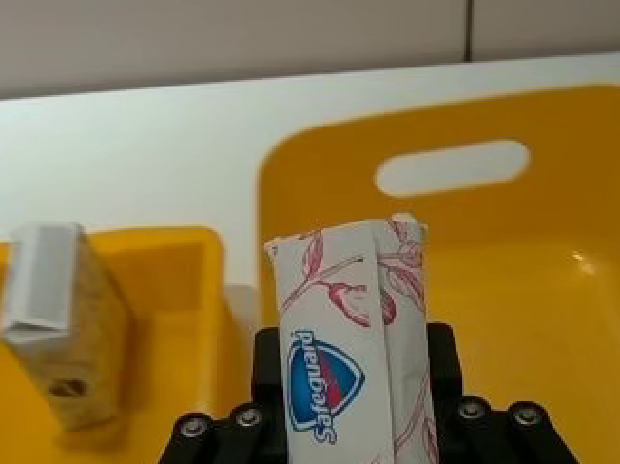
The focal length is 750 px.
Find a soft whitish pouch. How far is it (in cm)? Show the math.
Position in the image: (350, 280)
Edges: (283, 371), (427, 360)
Size in pixels = sqrt((427 - 283)^2 + (371 - 360)^2) = 144 px
Real size ≈ 3.0 cm
Depth = focal length * real size / size in pixels = 750 * 3.0 / 144 = 15.6 cm
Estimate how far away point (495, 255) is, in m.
0.463
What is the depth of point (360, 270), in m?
0.155
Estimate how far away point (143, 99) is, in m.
0.574
